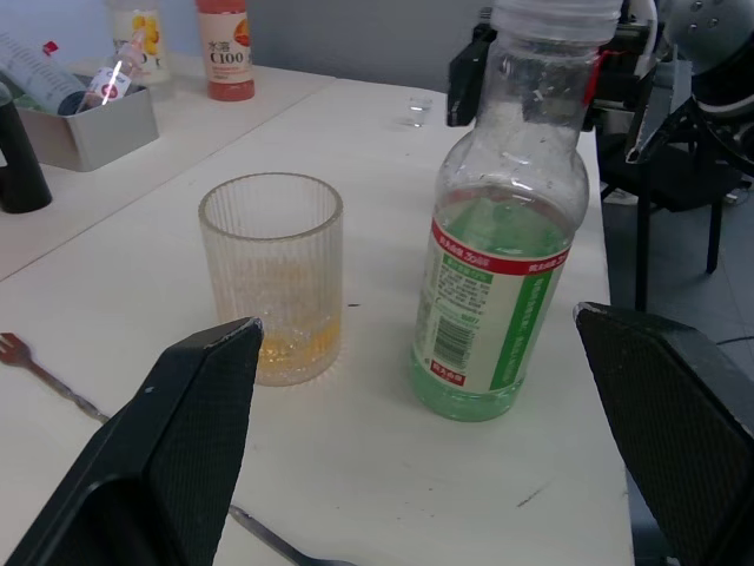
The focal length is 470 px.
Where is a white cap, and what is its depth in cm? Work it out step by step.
Pixel: (556, 20)
Endpoints: (491, 22), (616, 22)
Span in the image = 616 - 491 = 125 px
Physical span: about 4.0 cm
Depth = focal length * physical span / span in the image = 470 * 4.0 / 125 = 15.0 cm
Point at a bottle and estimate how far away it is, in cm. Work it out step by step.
Pixel: (511, 201)
Endpoints: (437, 193), (583, 217)
Span in the image = sqrt((583 - 437)^2 + (217 - 193)^2) = 148 px
Physical span: about 6.0 cm
Depth = focal length * physical span / span in the image = 470 * 6.0 / 148 = 19.1 cm
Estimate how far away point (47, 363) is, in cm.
26.1
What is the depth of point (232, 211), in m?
0.242
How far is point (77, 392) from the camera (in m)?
0.247
